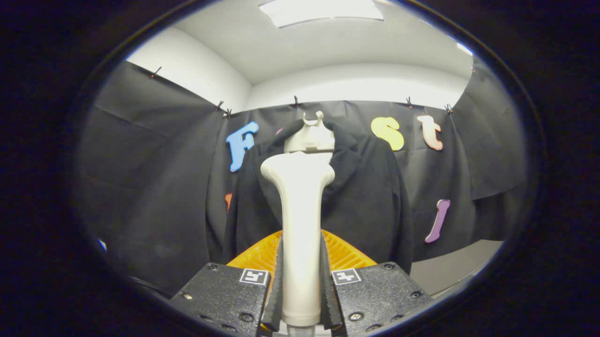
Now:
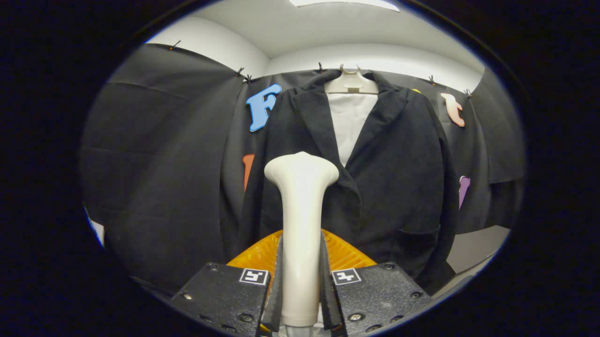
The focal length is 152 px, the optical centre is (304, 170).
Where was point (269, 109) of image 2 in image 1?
[247, 150]
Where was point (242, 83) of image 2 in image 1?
[222, 118]
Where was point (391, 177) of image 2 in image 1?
hidden
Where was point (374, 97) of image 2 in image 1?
[328, 157]
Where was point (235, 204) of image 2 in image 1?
[220, 235]
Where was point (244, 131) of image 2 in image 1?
[225, 170]
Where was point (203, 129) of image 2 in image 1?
[187, 167]
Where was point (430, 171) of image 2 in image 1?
[377, 229]
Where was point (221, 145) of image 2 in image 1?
[205, 182]
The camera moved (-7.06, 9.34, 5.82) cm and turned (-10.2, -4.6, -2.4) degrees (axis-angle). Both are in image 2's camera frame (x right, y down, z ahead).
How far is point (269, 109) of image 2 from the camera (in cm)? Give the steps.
Match in image 1: (247, 150)
Lens distortion: too large to triangulate
Depth by eye ≈ 85.9 cm
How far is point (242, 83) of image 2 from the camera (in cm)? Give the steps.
Match in image 1: (222, 118)
Lens distortion: too large to triangulate
Depth by eye ≈ 93.3 cm
